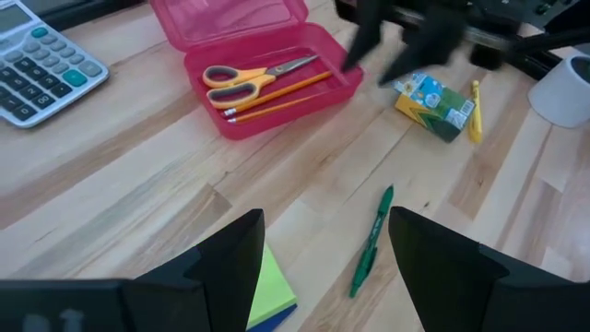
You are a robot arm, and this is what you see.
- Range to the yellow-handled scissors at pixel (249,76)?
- 16.4 inches.
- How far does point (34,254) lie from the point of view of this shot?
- 10.7 inches.
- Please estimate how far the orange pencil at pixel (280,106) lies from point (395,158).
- 6.6 inches.
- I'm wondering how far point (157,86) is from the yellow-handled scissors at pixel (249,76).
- 4.9 inches.
